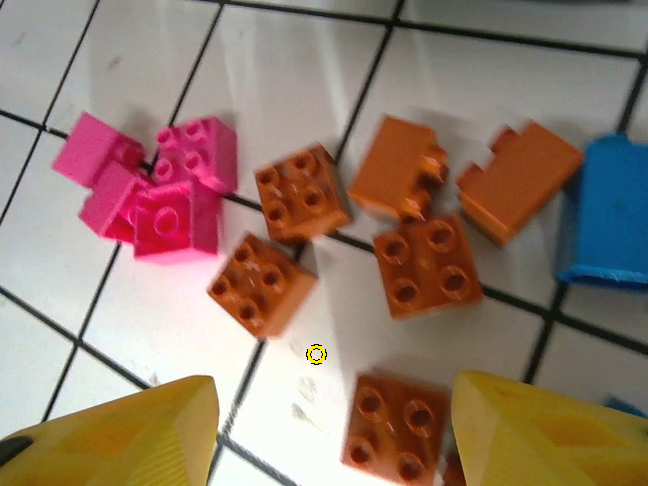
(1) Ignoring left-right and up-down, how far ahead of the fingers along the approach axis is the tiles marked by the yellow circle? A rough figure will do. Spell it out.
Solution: six centimetres
